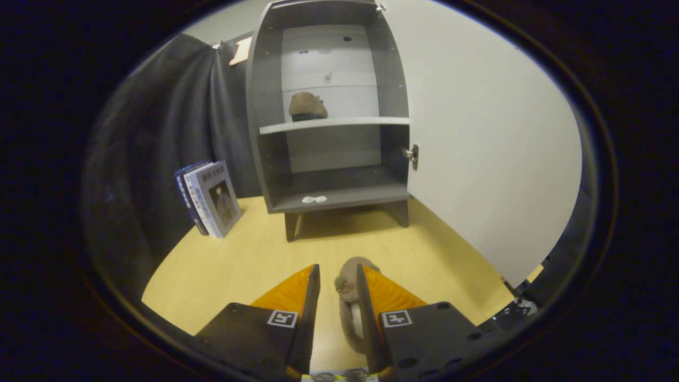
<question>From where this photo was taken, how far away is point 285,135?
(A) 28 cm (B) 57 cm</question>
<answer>B</answer>
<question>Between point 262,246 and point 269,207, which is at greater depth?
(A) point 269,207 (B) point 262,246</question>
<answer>B</answer>
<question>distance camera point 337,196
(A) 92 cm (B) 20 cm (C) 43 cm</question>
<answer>C</answer>
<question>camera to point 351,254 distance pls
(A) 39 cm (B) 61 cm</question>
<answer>A</answer>
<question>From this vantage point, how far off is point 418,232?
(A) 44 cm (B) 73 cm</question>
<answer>A</answer>
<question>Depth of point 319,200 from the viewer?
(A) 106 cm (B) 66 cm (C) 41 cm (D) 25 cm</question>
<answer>C</answer>
